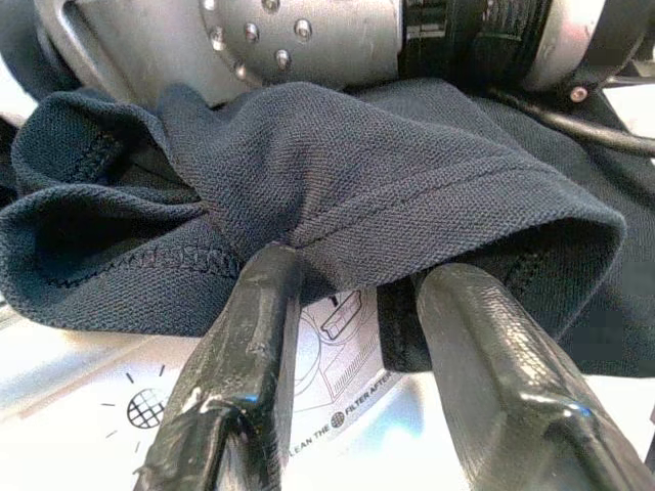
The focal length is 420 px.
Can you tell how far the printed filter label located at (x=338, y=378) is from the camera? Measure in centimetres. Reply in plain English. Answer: 16.3 cm, roughly.
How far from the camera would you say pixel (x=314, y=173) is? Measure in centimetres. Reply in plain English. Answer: Estimated at 10.2 cm.
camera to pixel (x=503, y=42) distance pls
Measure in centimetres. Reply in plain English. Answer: Around 12.2 cm.
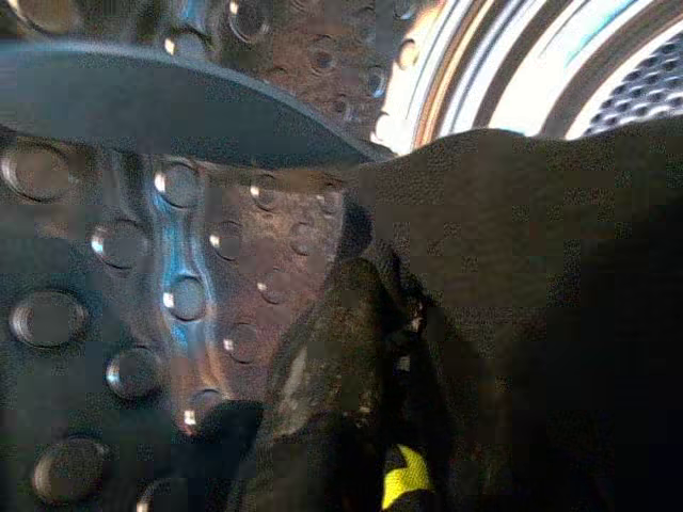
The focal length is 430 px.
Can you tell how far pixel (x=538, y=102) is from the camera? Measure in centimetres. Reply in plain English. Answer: 38.1 cm, roughly.
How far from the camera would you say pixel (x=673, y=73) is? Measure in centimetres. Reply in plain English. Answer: Estimated at 35.8 cm.
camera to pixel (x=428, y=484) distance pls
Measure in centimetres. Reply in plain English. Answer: Around 7.0 cm.
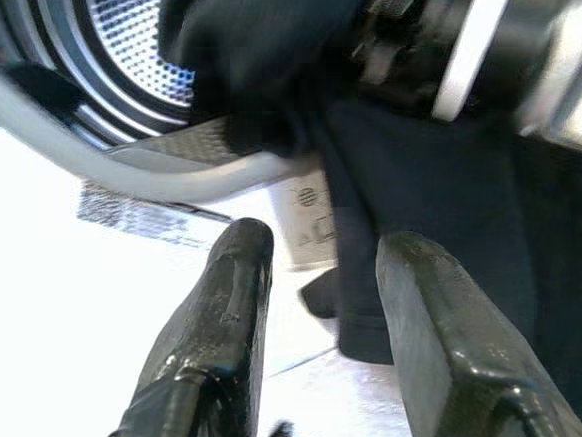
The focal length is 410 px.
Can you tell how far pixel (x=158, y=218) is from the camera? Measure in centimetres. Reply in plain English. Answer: 24.6 cm, roughly.
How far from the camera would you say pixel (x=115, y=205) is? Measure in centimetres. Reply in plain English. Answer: Estimated at 24.0 cm.
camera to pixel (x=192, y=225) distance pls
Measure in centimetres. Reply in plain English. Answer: Around 25.1 cm.
